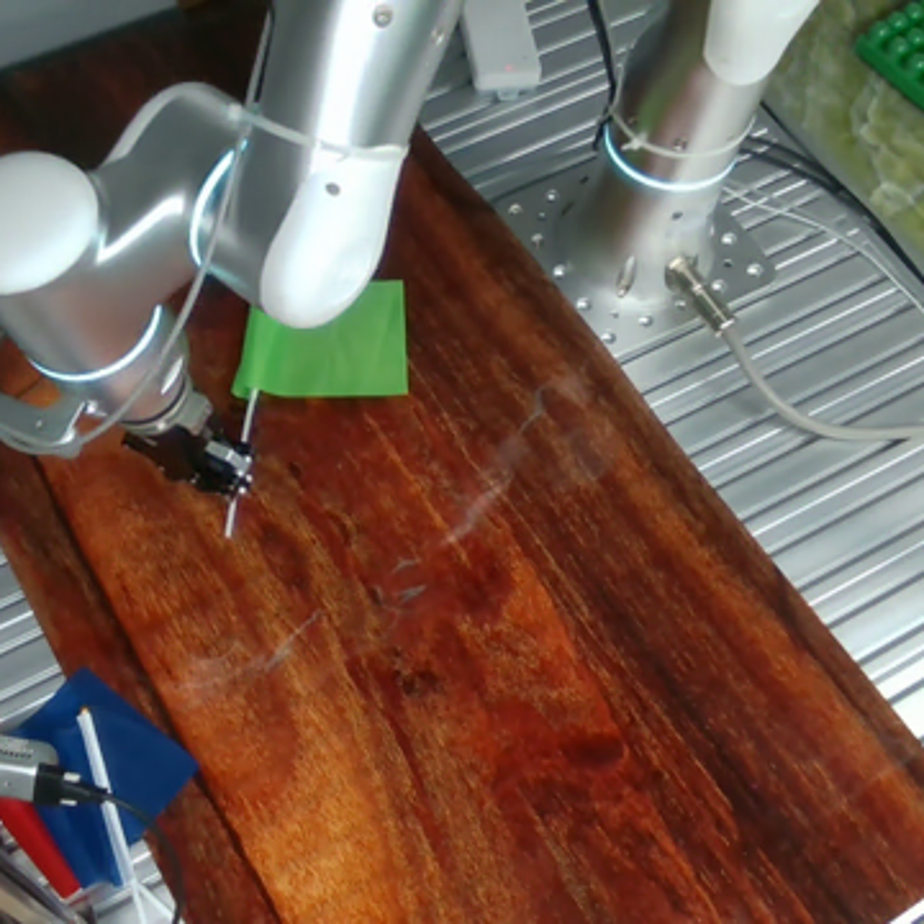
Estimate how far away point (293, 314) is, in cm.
70.6
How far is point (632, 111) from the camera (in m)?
1.039
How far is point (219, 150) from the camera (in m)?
0.703
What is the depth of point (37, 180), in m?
0.653
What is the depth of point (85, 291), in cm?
70.7
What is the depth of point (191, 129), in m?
0.711
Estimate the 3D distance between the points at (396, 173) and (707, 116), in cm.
41.9
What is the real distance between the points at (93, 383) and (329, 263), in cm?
20.1
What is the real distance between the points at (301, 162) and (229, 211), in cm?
5.6
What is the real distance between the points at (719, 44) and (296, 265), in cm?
45.0
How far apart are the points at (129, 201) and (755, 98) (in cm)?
58.3
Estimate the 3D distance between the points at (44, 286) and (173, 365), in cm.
15.9
